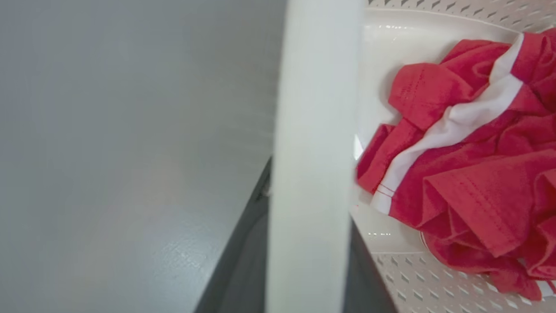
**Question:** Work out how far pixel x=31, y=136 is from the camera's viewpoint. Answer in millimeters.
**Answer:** 172 millimeters.

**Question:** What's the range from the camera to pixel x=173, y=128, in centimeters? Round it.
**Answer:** 19 centimeters.

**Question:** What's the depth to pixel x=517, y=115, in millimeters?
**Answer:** 161 millimeters.

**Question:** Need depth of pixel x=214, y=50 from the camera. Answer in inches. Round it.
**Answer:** 7 inches.

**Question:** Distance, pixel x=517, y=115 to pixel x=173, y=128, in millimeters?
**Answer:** 220 millimeters.

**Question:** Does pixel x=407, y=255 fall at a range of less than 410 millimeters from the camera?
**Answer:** Yes.

